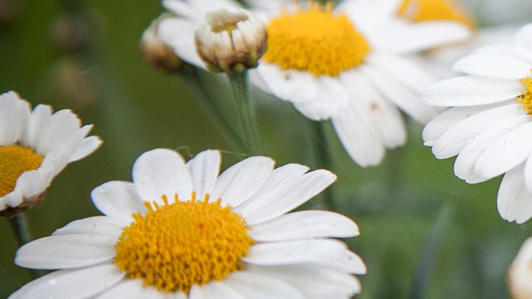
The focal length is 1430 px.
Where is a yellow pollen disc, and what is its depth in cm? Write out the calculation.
Pixel: (183, 244)
Edge pixels: (114, 255), (249, 235)
Size in pixels = √((249 − 114)² + (255 − 235)²) = 136 px
Physical size ≈ 1.5 cm
Depth = focal length × physical size / size in pixels = 1430 × 1.5 / 136 = 15.8 cm
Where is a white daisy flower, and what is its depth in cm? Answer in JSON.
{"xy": [185, 267], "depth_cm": 16.1}
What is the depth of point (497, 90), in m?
0.18
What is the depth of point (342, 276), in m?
0.16
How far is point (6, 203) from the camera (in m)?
0.17
